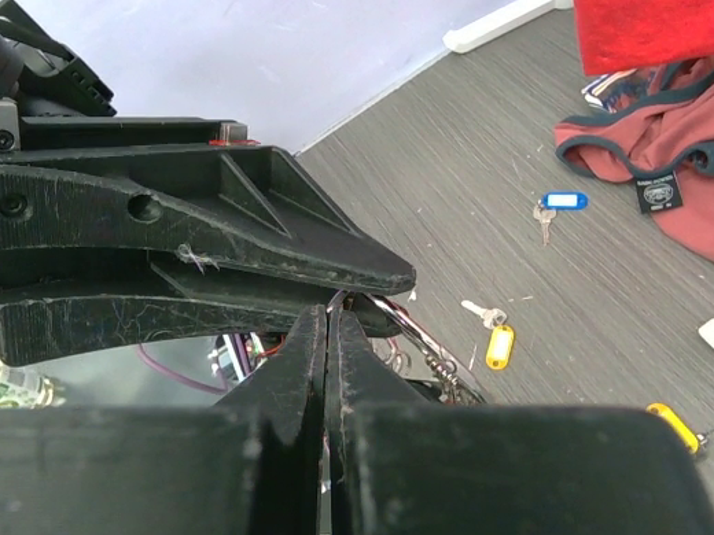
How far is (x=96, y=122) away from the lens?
169 millimetres

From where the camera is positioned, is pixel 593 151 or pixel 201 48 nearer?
pixel 593 151

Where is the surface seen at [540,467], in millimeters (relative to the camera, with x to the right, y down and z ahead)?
(11, 12, 33)

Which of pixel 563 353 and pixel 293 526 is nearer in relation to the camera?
pixel 293 526

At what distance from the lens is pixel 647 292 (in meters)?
0.546

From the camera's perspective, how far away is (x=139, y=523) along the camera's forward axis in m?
0.030

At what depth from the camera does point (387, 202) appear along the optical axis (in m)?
0.722

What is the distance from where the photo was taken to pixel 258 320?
0.532 feet

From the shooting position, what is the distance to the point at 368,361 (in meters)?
0.102

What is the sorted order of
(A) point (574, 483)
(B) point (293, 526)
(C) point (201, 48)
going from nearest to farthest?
1. (A) point (574, 483)
2. (B) point (293, 526)
3. (C) point (201, 48)

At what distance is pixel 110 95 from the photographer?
29.5 cm

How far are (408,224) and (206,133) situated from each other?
51.0 cm

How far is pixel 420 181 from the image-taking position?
71.8 centimetres

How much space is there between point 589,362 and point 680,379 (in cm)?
7.6

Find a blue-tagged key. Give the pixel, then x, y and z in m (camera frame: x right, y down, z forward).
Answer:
(563,200), at (0.236, -0.076, 0.623)

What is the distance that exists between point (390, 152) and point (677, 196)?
35.9 cm

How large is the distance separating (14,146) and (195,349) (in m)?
0.601

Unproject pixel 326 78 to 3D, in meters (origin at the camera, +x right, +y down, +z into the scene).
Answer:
(-0.048, -0.293, 0.827)
